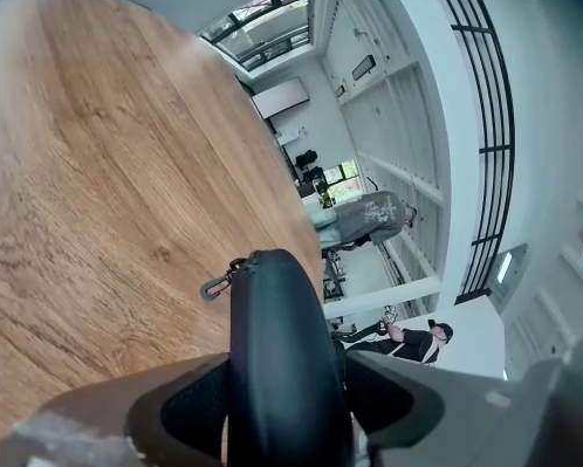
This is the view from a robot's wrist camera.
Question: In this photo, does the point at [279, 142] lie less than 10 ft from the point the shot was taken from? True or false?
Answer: False

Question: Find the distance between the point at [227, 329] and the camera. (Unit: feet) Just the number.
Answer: 0.6

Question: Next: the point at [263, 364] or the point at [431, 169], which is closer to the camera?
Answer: point at [263, 364]

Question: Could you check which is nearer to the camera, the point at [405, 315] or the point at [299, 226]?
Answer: point at [299, 226]

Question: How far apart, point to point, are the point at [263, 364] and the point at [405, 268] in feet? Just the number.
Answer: 15.7

